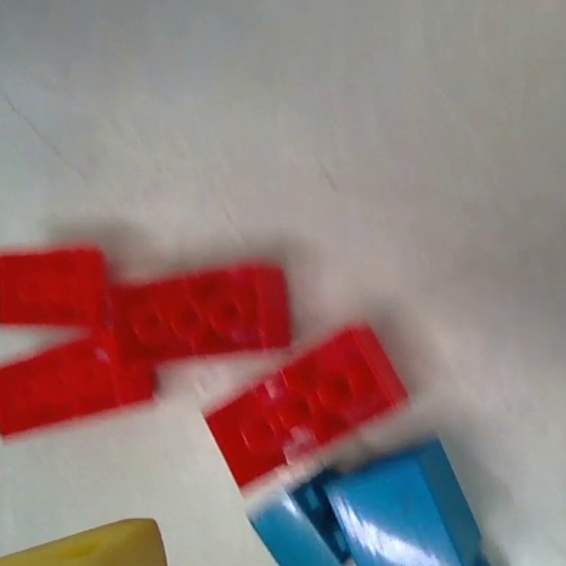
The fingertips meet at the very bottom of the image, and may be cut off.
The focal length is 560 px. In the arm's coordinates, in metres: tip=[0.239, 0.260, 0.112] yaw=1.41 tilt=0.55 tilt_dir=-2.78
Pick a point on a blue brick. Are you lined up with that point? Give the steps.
Blue brick: pixel (403, 512)
Spot straight below the gripper: (459, 441)
Offset right in the image ≈ -0.012 m
Offset up in the image ≈ -0.016 m
Image right, in the arm's axes = (cos(yaw), sin(yaw)) = (cos(1.41), sin(1.41)) = (0.160, 0.987)
Image up, in the arm's axes = (-sin(yaw), cos(yaw)) = (-0.987, 0.160)
Move = offset right × image right + offset up × image up = -0.012 × (0.160, 0.987) + (-0.016) × (-0.987, 0.160) = (0.014, -0.014) m
New position = tip + move = (0.239, 0.260) + (0.014, -0.014) = (0.253, 0.246) m
Distance to move = √(0.014² + (-0.014)²) = 0.01980 m
Lined up (within 0.02 m)? 0.01980 < 0.02, so yes
